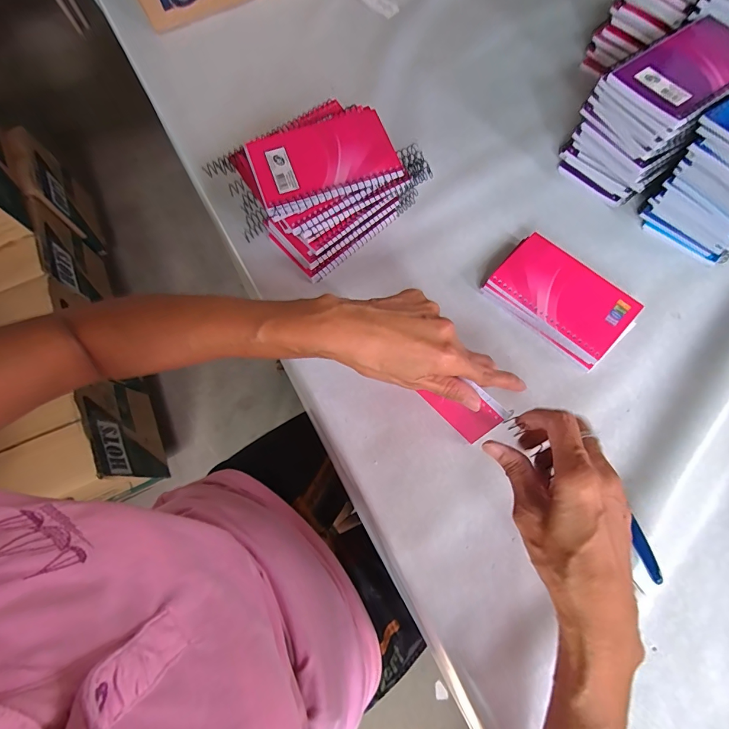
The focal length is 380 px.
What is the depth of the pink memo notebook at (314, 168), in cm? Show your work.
Opposite edges: (256, 186), (388, 136)
Actual span ~ 13.1 cm
Span in the image = sqrt((388 - 256)**2 + (186 - 136)**2) = 141 px
Distance from the camera = focal length * actual span / span in the image = 380 * 13.1 / 141 = 35.3 cm
